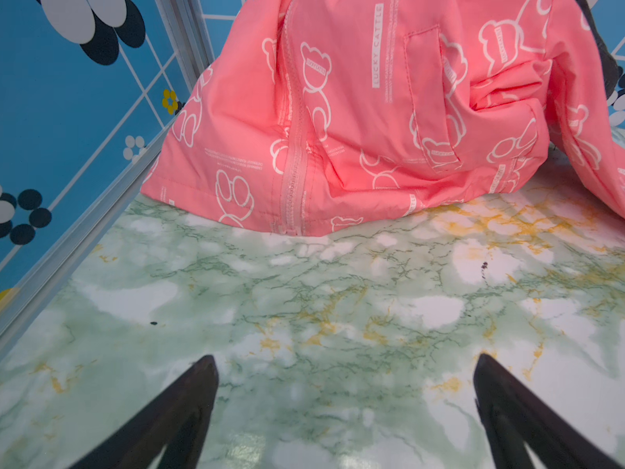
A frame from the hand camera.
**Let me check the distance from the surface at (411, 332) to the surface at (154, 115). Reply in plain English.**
~41.1 cm

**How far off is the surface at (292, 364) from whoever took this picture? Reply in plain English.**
I'd estimate 17.9 cm.

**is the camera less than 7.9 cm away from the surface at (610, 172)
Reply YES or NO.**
NO.

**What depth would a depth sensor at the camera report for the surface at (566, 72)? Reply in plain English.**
Roughly 15.9 cm from the viewpoint.

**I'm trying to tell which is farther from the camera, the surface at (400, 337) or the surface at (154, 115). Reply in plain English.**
The surface at (154, 115), it's more distant.

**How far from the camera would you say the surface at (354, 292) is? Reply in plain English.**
20.4 cm or so.

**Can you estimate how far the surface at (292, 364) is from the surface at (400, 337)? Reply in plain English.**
Estimated: 7.6 cm.

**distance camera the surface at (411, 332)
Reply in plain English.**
Depth: 18.5 cm.

